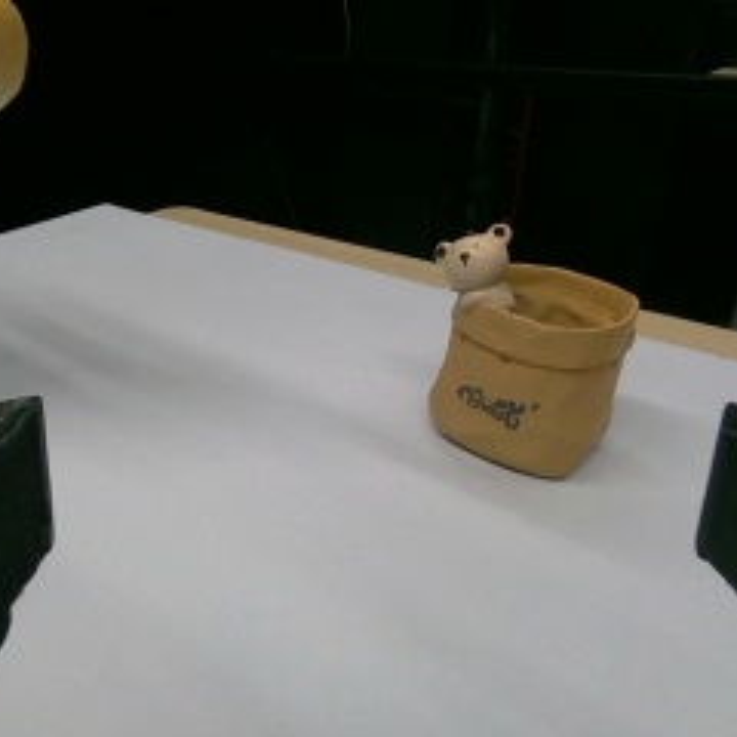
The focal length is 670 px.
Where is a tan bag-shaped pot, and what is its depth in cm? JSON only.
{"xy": [520, 394], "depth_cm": 28.7}
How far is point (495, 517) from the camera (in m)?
0.280
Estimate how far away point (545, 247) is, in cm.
180.2
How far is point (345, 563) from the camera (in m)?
0.260
